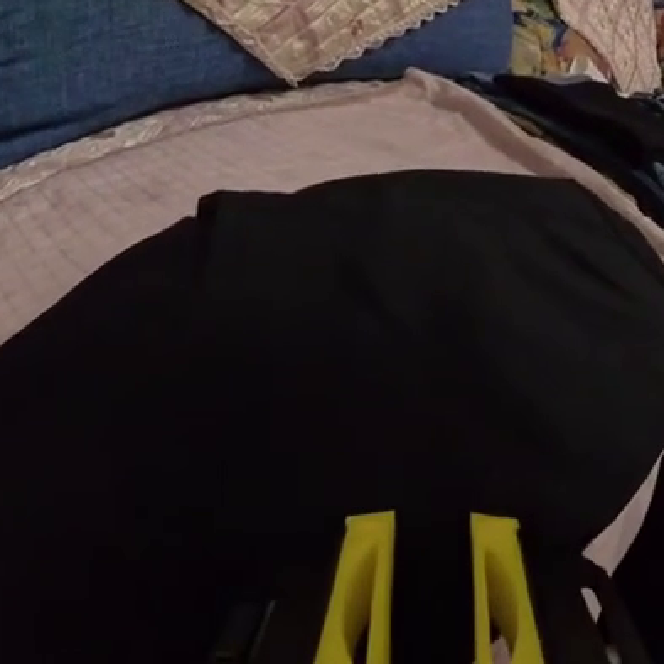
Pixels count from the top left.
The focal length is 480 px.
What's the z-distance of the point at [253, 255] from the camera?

Somewhere near 14.7 inches.

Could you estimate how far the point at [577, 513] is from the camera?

Close to 10.7 inches.

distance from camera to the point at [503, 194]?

Depth: 20.2 inches.

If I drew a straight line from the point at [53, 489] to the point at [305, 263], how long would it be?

It's about 9.1 inches.

